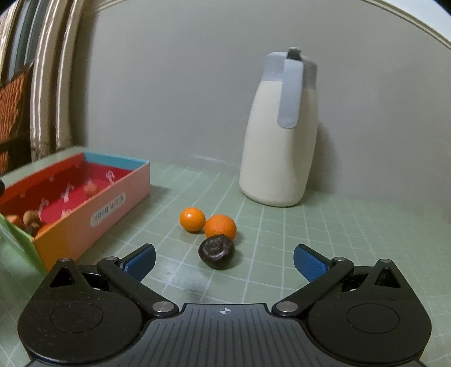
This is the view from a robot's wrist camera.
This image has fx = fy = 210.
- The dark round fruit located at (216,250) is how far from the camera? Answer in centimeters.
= 21.6
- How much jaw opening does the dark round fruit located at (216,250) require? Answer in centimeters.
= 3.7
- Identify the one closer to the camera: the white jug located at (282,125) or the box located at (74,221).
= box
